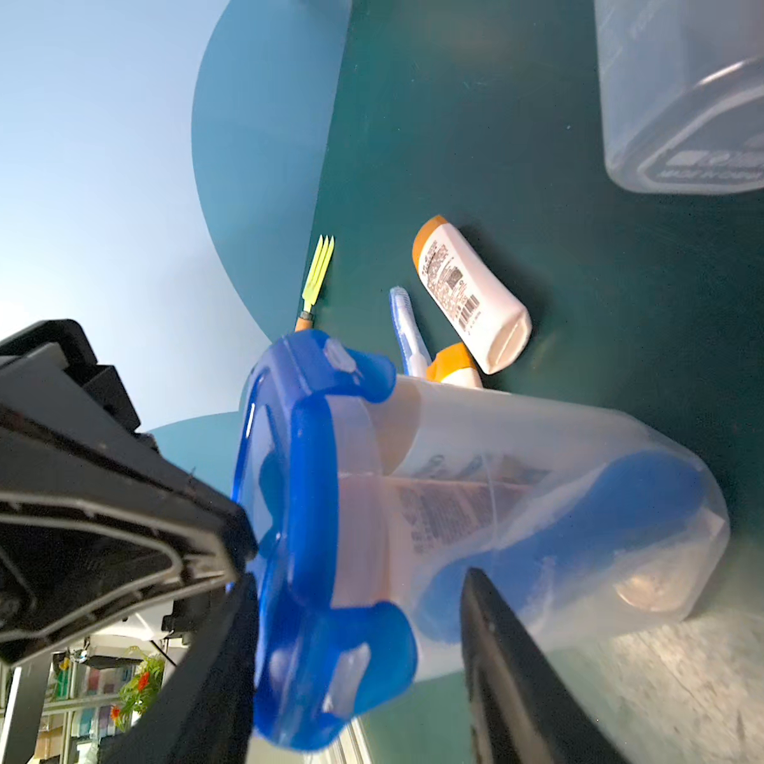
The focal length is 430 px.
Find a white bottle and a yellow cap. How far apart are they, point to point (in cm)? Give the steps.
White bottle: at (491, 322), depth ≈ 22.0 cm
Yellow cap: at (436, 221), depth ≈ 29.6 cm
Offset across the image ≈ 7.2 cm
Depth offset = 29.6 - 22.0 = 7.6 cm
Distance = √(offset across the image² + depth offset²) = √(7.2² + 7.6²) = 10.5 cm
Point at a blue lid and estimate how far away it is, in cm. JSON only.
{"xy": [313, 654], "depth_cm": 7.9}
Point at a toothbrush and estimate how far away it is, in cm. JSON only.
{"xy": [415, 356], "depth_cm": 30.9}
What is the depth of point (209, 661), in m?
0.069
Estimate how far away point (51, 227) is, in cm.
60.9
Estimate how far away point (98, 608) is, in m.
0.103
